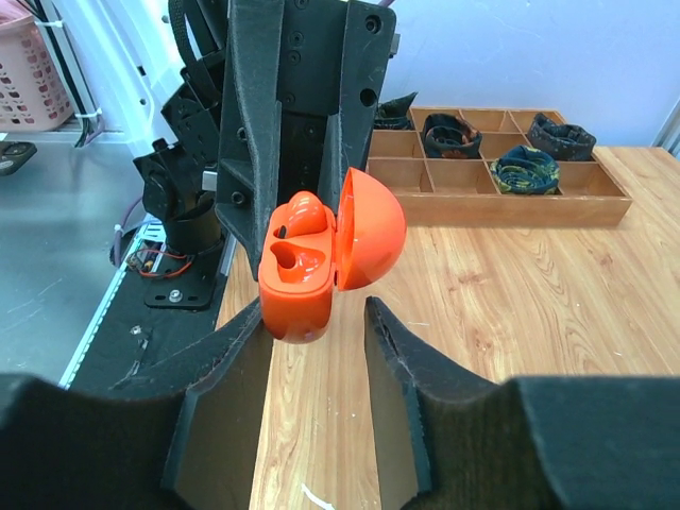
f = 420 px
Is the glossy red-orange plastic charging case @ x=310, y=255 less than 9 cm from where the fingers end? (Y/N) Y.
